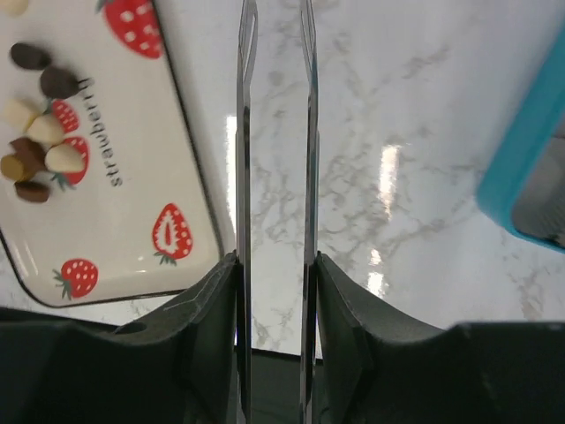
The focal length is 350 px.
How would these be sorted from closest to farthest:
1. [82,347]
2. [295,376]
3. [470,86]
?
[82,347]
[470,86]
[295,376]

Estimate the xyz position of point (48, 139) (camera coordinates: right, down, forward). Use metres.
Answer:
(-0.233, -0.074, 0.343)

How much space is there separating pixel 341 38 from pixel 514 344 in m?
0.29

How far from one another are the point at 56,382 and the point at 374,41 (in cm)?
30.7

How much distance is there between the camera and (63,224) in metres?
0.38

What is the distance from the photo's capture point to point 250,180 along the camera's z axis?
0.33 m

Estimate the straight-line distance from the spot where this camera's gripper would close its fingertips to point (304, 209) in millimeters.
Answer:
182

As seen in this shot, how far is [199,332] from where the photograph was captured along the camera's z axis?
0.07 metres

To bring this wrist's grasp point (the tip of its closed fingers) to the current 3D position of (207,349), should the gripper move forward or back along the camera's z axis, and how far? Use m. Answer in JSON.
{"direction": "back", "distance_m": 0.068}

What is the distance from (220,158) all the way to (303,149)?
0.08m

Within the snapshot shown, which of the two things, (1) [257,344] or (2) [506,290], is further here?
(1) [257,344]

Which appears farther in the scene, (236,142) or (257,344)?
(257,344)

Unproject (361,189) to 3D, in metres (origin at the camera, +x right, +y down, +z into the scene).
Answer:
(0.073, -0.021, 0.312)

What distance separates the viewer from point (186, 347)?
2.50 inches

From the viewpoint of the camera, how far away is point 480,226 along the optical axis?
301mm

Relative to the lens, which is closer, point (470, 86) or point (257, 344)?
point (470, 86)

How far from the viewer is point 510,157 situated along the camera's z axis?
25.5cm

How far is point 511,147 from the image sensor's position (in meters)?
0.26

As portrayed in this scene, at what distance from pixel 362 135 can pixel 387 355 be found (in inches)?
10.65

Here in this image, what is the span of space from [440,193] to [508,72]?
10.5 centimetres

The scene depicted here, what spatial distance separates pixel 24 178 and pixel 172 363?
39.7cm

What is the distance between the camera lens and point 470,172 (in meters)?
0.29

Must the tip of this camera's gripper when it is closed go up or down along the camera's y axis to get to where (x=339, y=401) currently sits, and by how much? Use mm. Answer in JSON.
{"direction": "down", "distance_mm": 29}

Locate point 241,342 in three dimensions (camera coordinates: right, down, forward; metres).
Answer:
(-0.015, 0.048, 0.128)

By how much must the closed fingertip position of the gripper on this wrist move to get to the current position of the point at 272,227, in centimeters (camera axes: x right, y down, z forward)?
(-0.6, -0.6, 19.0)

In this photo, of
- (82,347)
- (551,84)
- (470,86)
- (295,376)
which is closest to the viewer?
(82,347)

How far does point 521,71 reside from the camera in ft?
0.87
